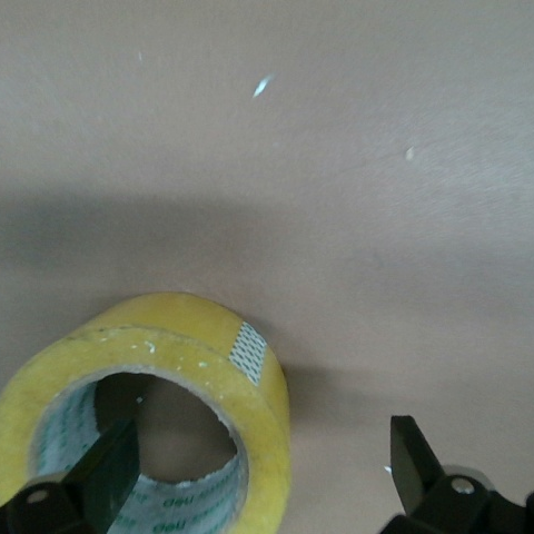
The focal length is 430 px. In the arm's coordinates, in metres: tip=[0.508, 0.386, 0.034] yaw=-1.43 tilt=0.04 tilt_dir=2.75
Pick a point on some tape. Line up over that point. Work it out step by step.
Tape: pixel (180, 338)
Going straight down, the gripper lands at: (264, 425)
Offset right in the picture ≈ -0.025 m
Offset up in the picture ≈ 0.040 m
Picture right, in the arm's axes = (cos(yaw), sin(yaw)) = (cos(-1.43), sin(-1.43)) = (0.140, -0.990)
Picture up, in the arm's axes = (-sin(yaw), cos(yaw)) = (0.990, 0.140)
Move = offset right × picture right + offset up × picture up = -0.025 × (0.140, -0.990) + 0.040 × (0.990, 0.140) = (0.036, 0.030) m
Goal = tip + move = (0.508, 0.386) + (0.036, 0.030) = (0.544, 0.416) m
Distance to move = √(0.036² + 0.030²) = 0.047 m
Lined up already (within 0.02 m)? 0.047 ≥ 0.02, so no
